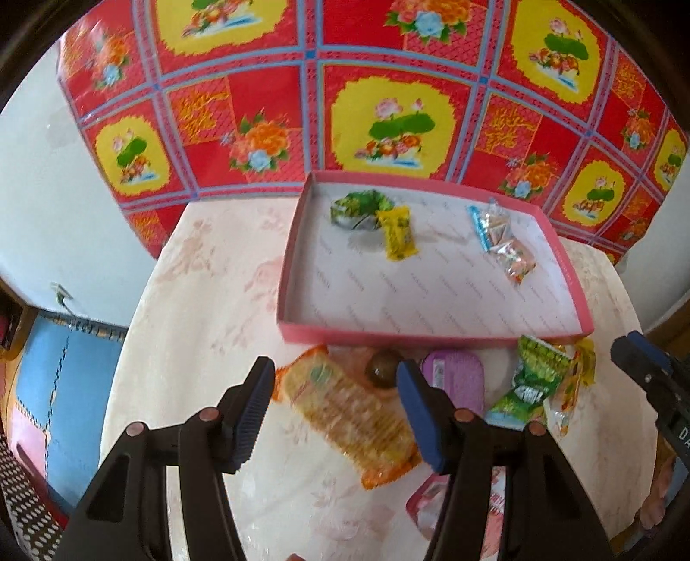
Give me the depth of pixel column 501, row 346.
0.167 m.
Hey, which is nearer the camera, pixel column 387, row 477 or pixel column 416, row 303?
Pixel column 387, row 477.
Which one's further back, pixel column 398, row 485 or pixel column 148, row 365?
Pixel column 148, row 365.
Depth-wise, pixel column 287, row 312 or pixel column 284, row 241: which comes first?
Pixel column 287, row 312.
